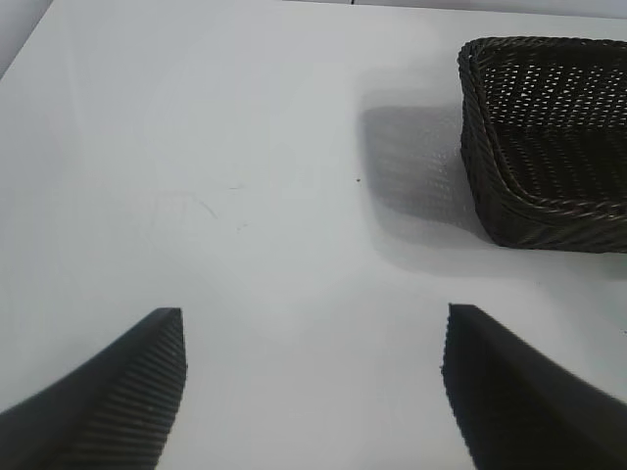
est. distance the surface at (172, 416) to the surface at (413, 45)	586 mm
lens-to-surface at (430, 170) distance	488 mm
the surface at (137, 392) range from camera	91 mm
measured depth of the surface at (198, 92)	535 mm
